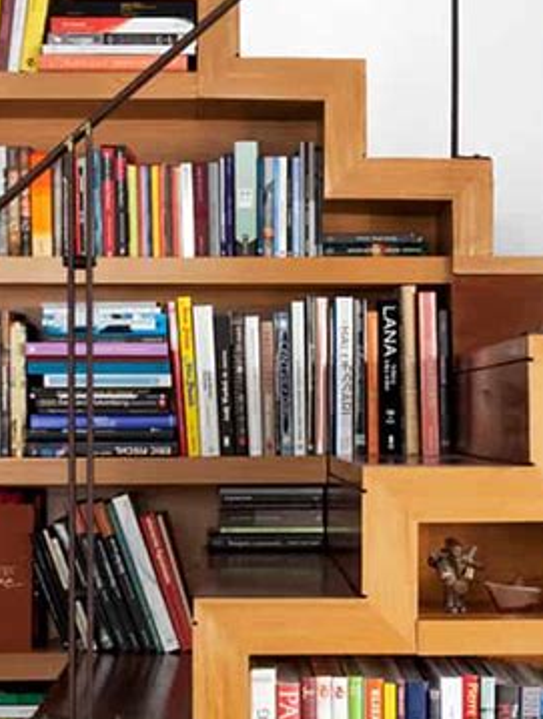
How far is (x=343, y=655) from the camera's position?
2047 millimetres

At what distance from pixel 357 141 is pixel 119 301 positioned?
1.93ft

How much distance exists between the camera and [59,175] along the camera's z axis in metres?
2.87

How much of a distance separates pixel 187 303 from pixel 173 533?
463 mm

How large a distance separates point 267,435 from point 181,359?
222mm

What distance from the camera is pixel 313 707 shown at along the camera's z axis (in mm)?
1937

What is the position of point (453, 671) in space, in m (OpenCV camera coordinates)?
(0.26, 0.44, 2.00)

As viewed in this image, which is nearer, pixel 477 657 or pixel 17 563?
pixel 477 657

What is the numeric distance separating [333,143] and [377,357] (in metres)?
0.41

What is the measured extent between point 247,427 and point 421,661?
802 millimetres

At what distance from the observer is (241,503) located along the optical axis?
8.88ft

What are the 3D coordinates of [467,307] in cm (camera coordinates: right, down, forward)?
(36, -10, 266)

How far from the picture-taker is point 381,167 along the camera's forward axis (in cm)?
265

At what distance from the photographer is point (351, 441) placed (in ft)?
8.91

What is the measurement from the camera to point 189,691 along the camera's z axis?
2.22m

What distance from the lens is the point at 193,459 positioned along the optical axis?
2721 millimetres

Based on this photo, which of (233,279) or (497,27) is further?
(497,27)

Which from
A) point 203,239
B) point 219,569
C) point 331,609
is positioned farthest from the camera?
point 203,239

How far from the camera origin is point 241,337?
109 inches

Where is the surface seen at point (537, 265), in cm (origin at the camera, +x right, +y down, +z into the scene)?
(48, -17, 260)

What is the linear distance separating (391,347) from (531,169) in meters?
0.68

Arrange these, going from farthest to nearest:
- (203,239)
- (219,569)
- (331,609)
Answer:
(203,239) → (219,569) → (331,609)

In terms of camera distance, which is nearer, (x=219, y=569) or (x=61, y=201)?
(x=219, y=569)
